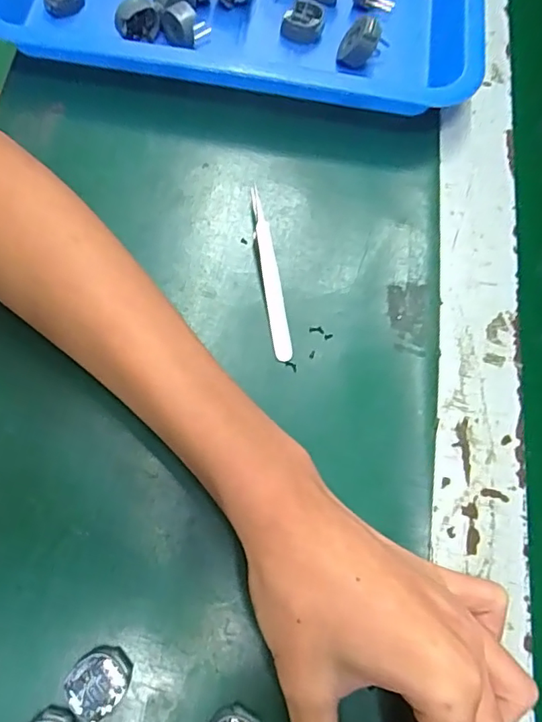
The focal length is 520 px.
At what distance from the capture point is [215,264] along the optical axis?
0.312 meters

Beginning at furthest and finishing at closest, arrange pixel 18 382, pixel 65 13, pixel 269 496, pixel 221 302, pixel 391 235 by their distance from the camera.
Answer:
1. pixel 65 13
2. pixel 391 235
3. pixel 221 302
4. pixel 18 382
5. pixel 269 496

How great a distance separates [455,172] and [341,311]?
0.134 meters

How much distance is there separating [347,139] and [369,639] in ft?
0.999

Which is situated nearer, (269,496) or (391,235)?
(269,496)

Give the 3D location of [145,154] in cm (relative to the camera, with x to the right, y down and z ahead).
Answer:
(-8.4, -13.4, 34.0)

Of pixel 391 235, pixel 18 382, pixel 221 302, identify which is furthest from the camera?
pixel 391 235

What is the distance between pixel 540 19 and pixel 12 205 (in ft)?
1.800

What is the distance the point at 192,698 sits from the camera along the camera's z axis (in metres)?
0.222

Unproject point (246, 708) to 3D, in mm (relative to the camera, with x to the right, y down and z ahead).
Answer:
(-11, 154, 222)

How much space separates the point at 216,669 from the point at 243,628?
0.021 m

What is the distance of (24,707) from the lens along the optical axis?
0.686 feet

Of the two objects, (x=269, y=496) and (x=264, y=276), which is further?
(x=264, y=276)

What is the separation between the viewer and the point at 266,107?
37.5 cm

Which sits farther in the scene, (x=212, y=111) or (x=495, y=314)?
(x=212, y=111)

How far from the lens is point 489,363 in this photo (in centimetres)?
31.6

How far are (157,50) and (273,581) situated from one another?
0.312 meters

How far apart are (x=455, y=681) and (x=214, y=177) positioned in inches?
11.43

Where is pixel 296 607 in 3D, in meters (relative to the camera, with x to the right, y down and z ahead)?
(0.009, 0.096, 0.200)

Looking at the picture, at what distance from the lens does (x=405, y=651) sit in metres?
0.192

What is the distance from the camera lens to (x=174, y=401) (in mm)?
217

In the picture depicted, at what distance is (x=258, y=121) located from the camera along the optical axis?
36.9cm

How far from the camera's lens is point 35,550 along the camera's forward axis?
236 millimetres
